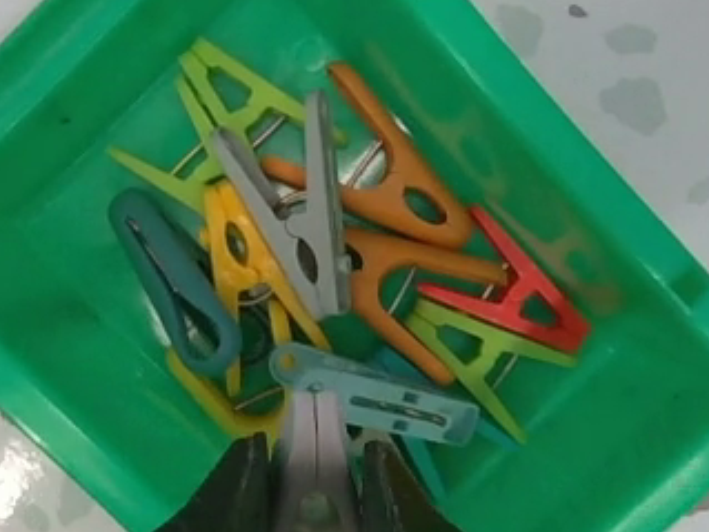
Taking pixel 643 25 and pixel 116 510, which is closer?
pixel 116 510

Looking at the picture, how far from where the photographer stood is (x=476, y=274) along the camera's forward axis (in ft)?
0.765

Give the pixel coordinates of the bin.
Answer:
(41, 101)

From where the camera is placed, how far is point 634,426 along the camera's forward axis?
199 millimetres

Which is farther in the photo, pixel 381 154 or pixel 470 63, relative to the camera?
pixel 381 154

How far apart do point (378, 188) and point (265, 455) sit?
112 mm

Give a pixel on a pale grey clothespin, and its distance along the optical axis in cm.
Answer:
(312, 446), 12.7 cm

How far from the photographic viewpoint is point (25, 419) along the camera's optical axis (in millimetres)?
168

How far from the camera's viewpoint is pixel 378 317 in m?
0.228

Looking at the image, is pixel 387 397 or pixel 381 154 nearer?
pixel 387 397

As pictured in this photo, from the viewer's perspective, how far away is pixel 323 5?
0.722 ft

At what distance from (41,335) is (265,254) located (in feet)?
0.196

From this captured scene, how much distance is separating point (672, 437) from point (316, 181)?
10.0 centimetres

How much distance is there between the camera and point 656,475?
17.8cm

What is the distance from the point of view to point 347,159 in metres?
0.243

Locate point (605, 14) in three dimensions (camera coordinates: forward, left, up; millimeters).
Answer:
(253, -70, 69)

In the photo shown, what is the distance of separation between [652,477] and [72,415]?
11.8 cm

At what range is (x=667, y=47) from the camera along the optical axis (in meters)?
0.254

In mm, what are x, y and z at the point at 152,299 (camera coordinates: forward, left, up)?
(224, 52, -9)
